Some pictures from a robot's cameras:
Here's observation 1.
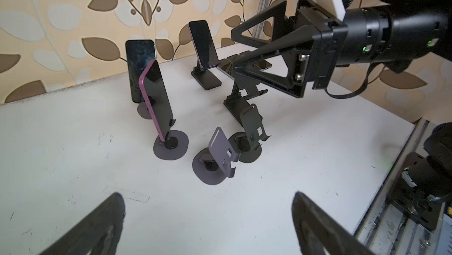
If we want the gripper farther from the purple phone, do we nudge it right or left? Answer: right
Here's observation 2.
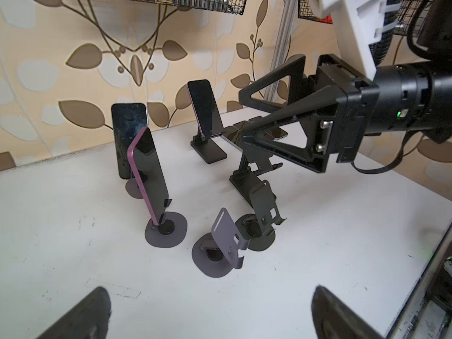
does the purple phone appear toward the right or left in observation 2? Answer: left
